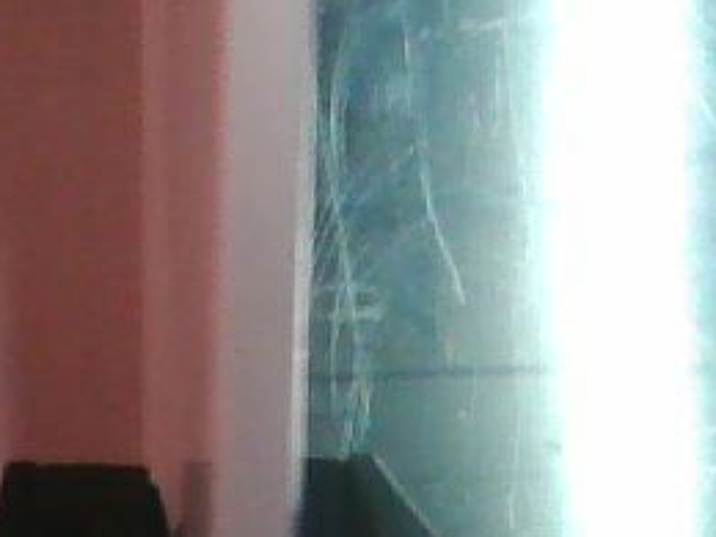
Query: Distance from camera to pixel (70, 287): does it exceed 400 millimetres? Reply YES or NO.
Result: NO
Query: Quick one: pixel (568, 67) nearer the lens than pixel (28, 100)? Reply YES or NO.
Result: NO
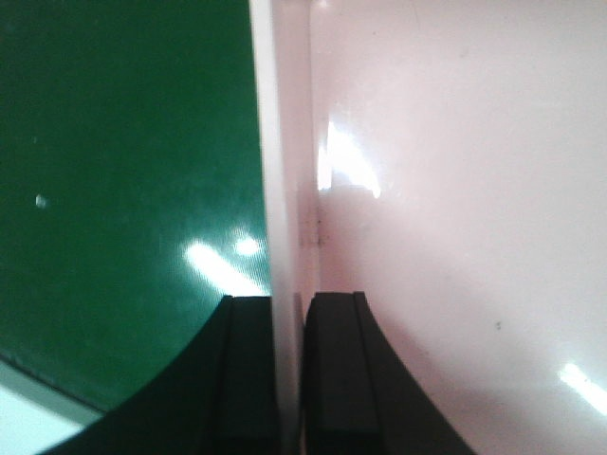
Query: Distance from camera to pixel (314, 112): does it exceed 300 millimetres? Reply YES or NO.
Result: NO
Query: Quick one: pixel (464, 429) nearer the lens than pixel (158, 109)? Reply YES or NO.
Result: YES
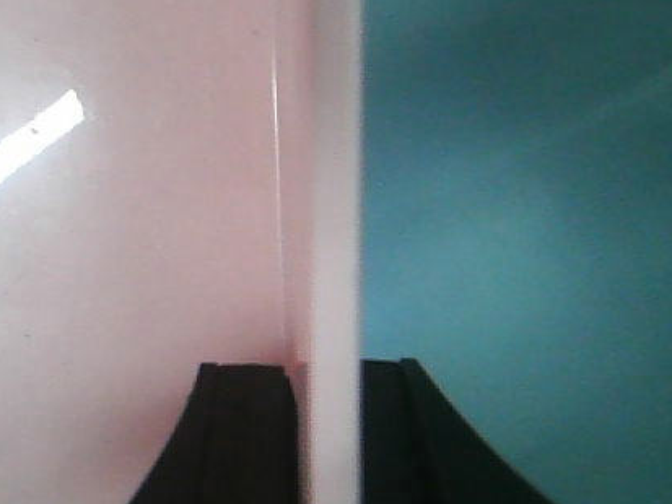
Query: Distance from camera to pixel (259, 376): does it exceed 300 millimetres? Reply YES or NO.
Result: NO
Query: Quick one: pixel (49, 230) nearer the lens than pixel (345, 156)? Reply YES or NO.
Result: NO
